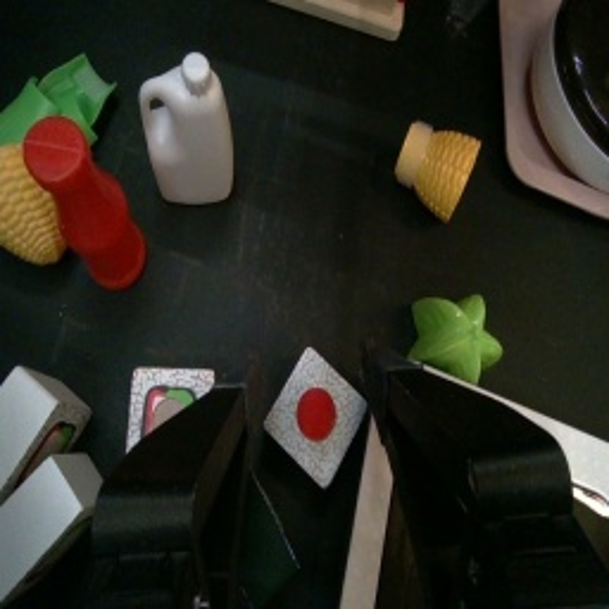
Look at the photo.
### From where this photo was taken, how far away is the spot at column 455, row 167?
The spot at column 455, row 167 sits about 7.5 in away.

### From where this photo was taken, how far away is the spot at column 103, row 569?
The spot at column 103, row 569 sits about 2.7 in away.

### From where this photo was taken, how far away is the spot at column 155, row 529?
The spot at column 155, row 529 sits about 2.7 in away.

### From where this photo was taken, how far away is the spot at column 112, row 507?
The spot at column 112, row 507 sits about 2.7 in away.

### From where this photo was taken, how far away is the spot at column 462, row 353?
The spot at column 462, row 353 sits about 6.8 in away.

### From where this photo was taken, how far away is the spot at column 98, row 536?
The spot at column 98, row 536 sits about 2.7 in away.

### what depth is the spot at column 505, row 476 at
I'd estimate 2.8 in.

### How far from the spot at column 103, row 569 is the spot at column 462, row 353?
The distance is about 6.0 in.

